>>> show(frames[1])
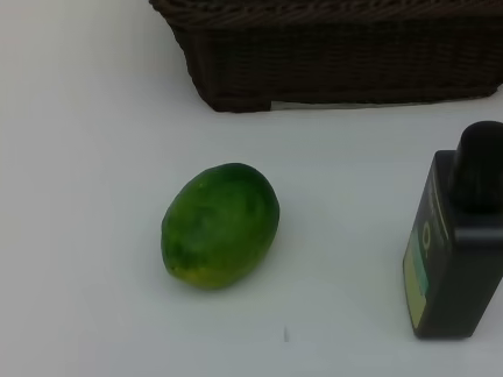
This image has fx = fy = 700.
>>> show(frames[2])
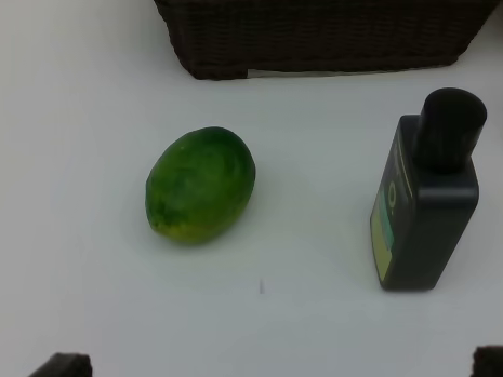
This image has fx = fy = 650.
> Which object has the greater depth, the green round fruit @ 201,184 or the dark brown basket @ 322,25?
The dark brown basket.
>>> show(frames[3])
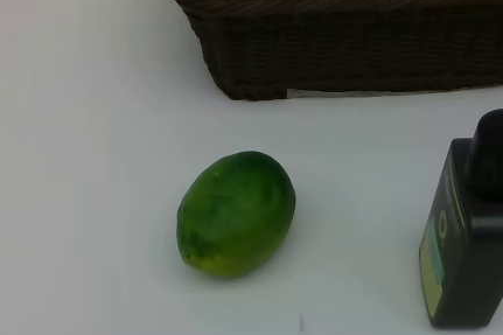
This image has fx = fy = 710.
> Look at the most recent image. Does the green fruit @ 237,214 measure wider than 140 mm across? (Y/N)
N.
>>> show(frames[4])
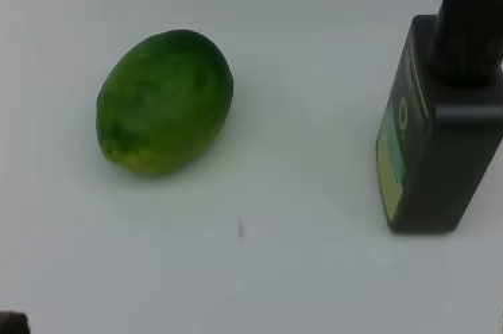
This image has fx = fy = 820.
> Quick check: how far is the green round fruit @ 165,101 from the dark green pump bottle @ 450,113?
134 mm.
